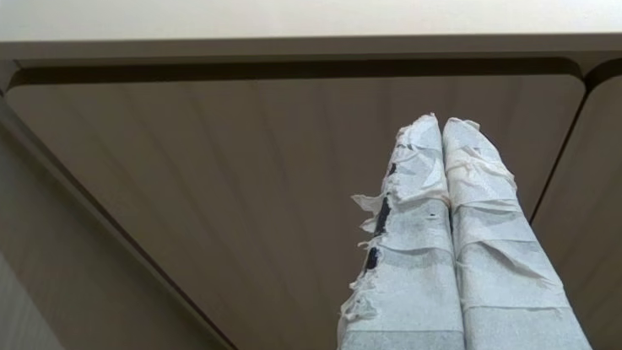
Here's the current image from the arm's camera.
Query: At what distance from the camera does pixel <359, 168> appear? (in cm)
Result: I'd estimate 46.1 cm.
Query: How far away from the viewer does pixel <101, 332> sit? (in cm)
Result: Looks like 65.4 cm.
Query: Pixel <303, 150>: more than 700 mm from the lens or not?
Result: nope
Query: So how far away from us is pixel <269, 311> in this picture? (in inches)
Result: I'd estimate 31.9 in.
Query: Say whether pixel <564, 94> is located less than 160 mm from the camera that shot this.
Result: nope
